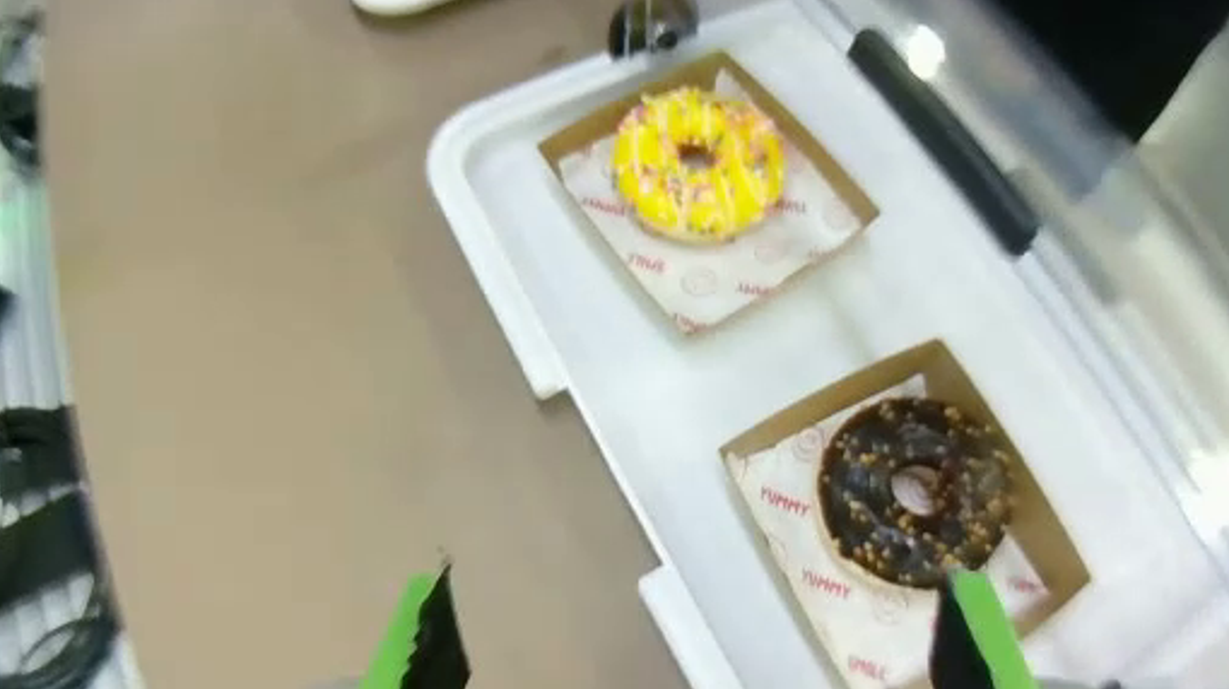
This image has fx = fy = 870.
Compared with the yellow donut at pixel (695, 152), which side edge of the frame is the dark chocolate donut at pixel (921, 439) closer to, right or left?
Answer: right
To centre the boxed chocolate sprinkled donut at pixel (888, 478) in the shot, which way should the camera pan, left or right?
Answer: right
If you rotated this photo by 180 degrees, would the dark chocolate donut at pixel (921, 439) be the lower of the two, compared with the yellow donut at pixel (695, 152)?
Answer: no
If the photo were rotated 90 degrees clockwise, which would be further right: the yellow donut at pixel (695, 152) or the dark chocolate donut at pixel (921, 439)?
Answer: the yellow donut
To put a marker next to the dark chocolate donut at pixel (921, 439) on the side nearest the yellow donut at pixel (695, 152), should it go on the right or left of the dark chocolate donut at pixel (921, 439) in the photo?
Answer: left
